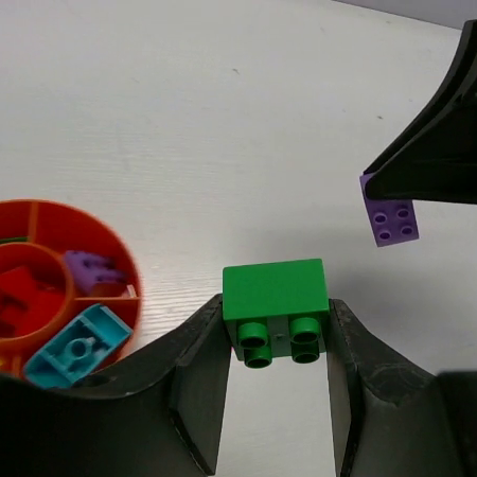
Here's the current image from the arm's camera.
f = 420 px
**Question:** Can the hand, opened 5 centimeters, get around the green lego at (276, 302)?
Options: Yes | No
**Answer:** Yes

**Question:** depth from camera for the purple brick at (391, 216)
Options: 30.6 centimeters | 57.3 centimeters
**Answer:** 30.6 centimeters

